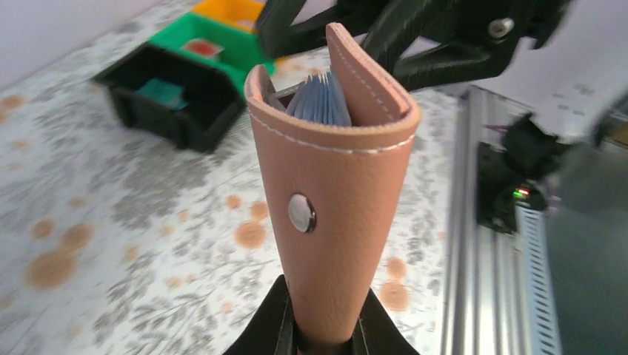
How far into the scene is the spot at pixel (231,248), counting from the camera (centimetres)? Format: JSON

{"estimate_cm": 40.7}

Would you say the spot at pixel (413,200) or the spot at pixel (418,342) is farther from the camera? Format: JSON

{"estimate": "spot at pixel (413,200)"}

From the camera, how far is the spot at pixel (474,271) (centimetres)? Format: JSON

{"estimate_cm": 46.2}

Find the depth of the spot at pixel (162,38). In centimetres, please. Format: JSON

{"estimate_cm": 52.9}

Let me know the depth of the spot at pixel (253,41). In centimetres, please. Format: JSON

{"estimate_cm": 57.0}

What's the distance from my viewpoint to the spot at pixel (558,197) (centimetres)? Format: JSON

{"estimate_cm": 58.6}

